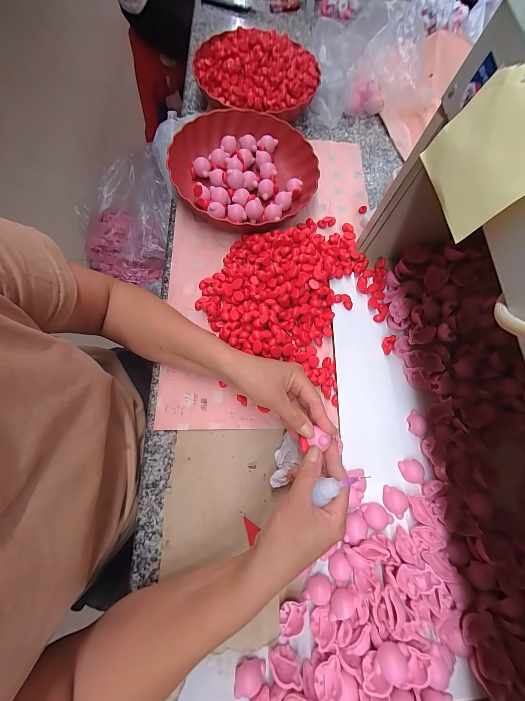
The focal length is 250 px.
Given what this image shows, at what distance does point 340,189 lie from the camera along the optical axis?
1.573ft

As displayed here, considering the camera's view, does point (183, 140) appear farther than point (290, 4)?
No

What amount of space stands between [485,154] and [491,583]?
422 mm

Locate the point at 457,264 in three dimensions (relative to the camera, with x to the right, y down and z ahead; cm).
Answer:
(28.0, -12.3, 36.3)

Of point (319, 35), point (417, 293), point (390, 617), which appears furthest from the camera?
point (319, 35)

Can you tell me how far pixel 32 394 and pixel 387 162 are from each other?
66.9 cm

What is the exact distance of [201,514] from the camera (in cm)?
31.2

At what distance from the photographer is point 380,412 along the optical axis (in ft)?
1.211

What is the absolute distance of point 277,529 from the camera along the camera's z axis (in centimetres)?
23.3

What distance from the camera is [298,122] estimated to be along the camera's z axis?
1.716 feet

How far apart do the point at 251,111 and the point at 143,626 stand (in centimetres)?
72.5

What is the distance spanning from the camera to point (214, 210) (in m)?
0.410

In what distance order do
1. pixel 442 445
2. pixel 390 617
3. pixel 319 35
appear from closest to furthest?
pixel 390 617 → pixel 442 445 → pixel 319 35

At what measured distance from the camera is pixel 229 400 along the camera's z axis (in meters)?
0.353

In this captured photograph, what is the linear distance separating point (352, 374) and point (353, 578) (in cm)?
25.0

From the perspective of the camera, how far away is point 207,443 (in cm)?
33.6

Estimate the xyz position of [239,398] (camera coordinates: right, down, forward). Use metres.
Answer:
(-0.032, 0.065, 0.346)

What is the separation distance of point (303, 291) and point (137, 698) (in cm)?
43.1

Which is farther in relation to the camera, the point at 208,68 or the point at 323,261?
the point at 208,68

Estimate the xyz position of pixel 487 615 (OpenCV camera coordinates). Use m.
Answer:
(0.240, 0.282, 0.270)

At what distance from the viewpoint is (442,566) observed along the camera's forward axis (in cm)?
28.9

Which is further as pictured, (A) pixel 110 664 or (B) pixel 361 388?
(B) pixel 361 388

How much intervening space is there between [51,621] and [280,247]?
0.446 meters
